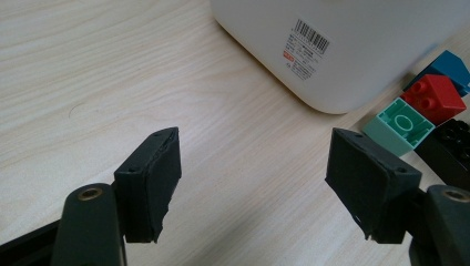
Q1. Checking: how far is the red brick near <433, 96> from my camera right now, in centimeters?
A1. 17.4 centimeters

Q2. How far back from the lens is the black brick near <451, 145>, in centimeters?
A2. 16.5 centimeters

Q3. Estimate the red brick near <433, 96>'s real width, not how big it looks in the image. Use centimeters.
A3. 3.3 centimeters

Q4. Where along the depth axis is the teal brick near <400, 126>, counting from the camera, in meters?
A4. 0.166 meters

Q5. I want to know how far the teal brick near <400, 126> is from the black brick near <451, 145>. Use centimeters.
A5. 3.7 centimeters

